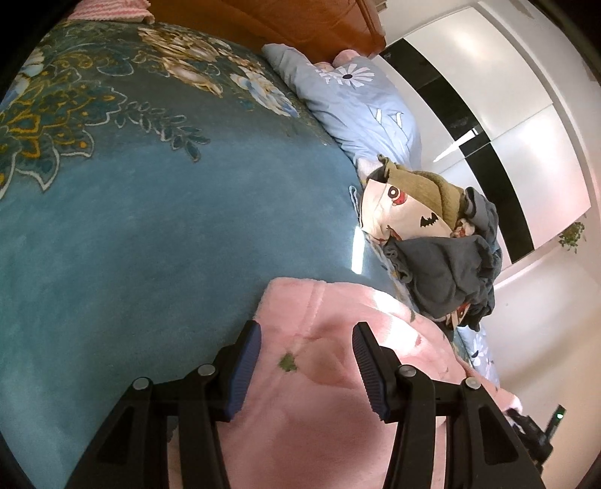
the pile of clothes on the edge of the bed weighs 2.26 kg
Q1. For the spot at pixel (x=269, y=66) and the bed at (x=150, y=226), which is farther from the camera?
A1. The spot at pixel (x=269, y=66).

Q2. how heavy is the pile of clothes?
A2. the pile of clothes weighs 2.26 kg.

Q3. Need the camera-distance difference: the spot at pixel (x=478, y=184) minus the spot at pixel (x=245, y=193).
A3. Roughly 1152 mm.

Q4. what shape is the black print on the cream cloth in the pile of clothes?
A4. bat

Q5. How far does the camera sit from the spot at pixel (x=404, y=85)?
A5. Roughly 1236 mm.

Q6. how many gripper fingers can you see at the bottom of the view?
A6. two fingers

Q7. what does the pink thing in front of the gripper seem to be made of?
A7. soft fabric

